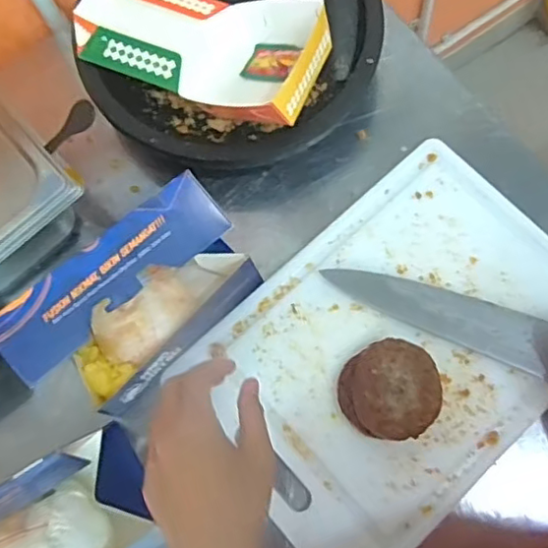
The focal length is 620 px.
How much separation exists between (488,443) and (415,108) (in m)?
0.33

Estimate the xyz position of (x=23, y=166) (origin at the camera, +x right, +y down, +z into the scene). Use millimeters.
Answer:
(-207, -89, 523)

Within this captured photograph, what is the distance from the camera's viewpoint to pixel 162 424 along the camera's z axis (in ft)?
1.26

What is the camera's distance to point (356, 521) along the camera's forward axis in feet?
1.65

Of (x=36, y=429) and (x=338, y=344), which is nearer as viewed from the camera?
(x=338, y=344)

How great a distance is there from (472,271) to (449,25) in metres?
1.04

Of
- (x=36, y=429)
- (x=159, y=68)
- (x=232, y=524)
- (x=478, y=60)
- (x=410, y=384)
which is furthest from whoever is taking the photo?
(x=478, y=60)

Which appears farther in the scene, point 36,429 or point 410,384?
point 36,429

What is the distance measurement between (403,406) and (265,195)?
0.24 meters

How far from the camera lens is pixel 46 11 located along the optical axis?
0.70m

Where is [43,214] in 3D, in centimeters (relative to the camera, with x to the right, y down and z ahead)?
(-18.6, -4.8, 51.3)

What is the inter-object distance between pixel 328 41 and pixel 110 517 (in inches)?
17.48

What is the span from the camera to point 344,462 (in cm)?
51.5

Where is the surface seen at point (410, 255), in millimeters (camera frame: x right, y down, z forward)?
(126, -17, 560)

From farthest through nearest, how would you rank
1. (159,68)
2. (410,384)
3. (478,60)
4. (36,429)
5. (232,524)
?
(478,60), (36,429), (159,68), (410,384), (232,524)

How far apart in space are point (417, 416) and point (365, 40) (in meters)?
0.35

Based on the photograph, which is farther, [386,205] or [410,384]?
[386,205]

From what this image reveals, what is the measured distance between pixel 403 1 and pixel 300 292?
83.2 cm

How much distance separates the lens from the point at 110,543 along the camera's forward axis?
0.51 metres

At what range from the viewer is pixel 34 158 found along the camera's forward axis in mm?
511

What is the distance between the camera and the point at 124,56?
1.888 feet

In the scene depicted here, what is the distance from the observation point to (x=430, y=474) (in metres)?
0.51

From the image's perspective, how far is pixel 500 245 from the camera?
1.823 ft
